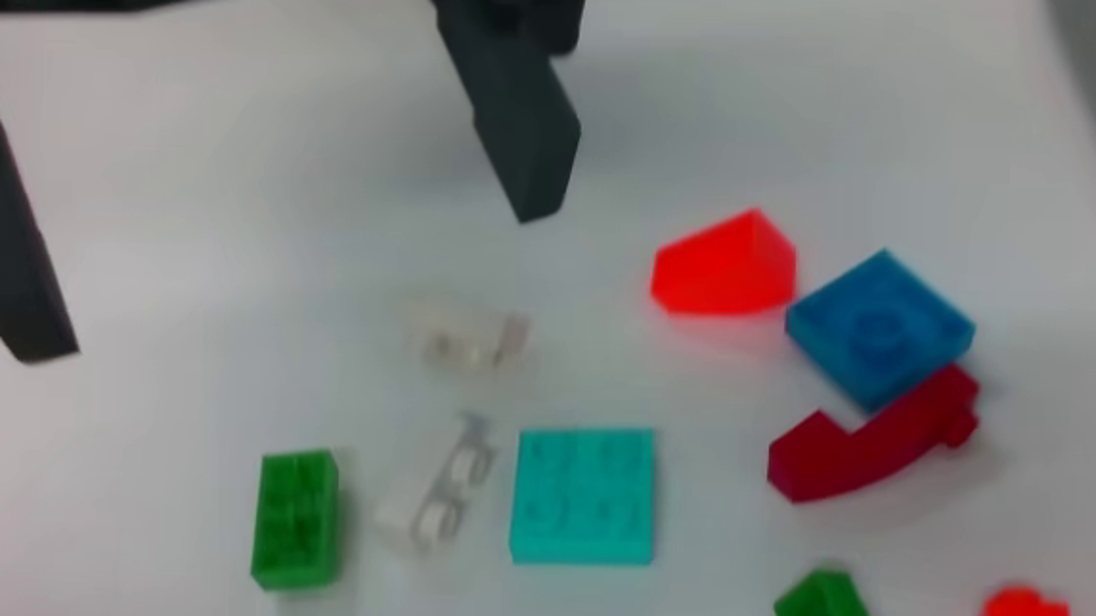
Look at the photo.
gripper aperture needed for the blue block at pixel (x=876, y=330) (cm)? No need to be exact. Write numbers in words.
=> three centimetres
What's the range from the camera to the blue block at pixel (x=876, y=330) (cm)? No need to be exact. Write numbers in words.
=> twenty-eight centimetres
